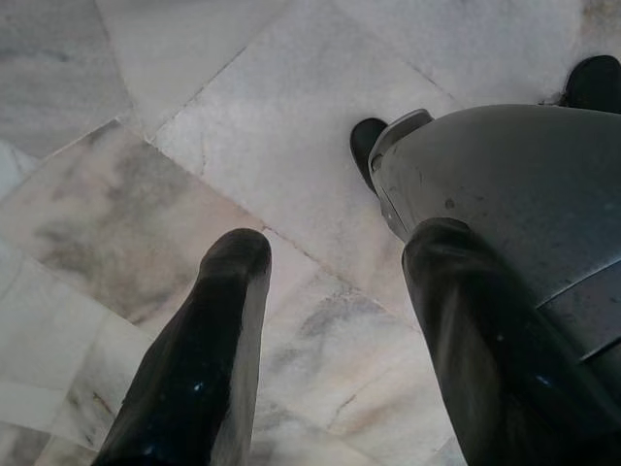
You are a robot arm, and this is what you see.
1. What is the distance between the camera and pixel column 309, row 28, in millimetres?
529 mm.
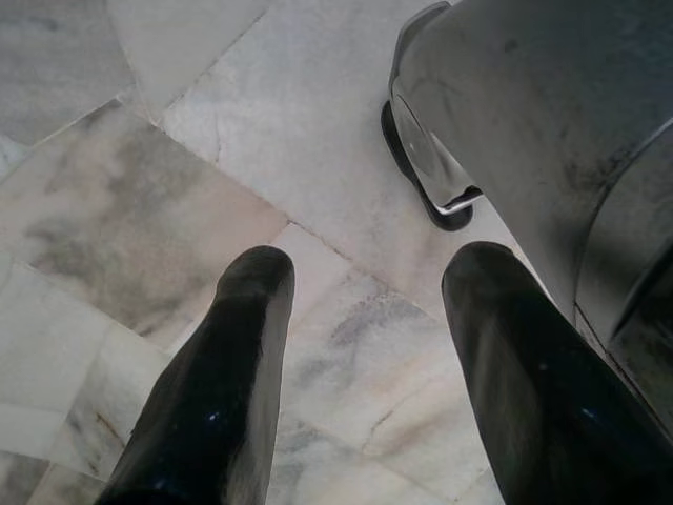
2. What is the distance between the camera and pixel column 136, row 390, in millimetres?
675 mm.
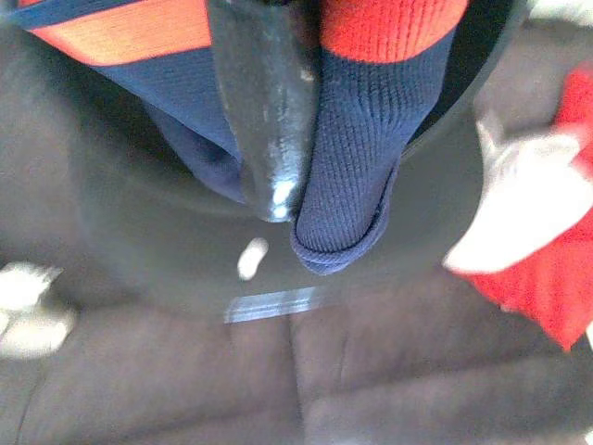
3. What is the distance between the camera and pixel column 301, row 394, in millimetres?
841 mm.
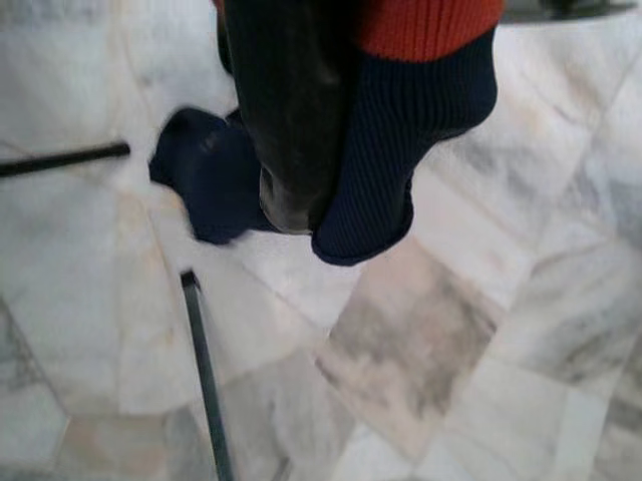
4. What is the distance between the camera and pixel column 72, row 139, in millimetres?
571 mm.
